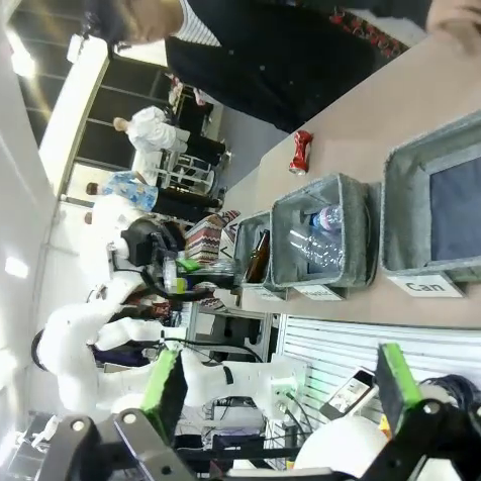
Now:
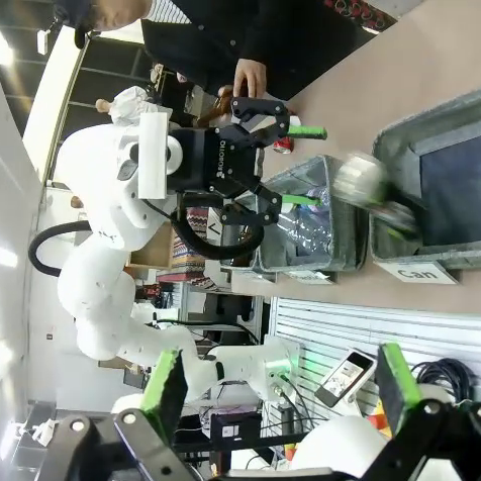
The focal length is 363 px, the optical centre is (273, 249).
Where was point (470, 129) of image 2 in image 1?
[477, 148]
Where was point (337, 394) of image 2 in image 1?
[342, 410]
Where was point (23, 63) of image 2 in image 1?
[45, 76]
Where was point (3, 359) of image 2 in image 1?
[7, 366]
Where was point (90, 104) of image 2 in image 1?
[108, 122]
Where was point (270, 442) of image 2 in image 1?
[272, 453]
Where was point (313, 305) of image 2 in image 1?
[322, 324]
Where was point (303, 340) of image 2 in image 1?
[311, 359]
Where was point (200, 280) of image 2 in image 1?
[210, 300]
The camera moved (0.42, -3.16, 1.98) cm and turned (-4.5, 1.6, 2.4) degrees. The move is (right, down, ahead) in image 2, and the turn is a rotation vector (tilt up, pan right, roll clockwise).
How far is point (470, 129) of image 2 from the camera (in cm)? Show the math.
Match in image 1: (477, 148)
Lens distortion: too large to triangulate
Depth ~ 48.5 cm
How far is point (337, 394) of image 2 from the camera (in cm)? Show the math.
Match in image 1: (342, 410)
Lens distortion: too large to triangulate
Depth ~ 78.1 cm
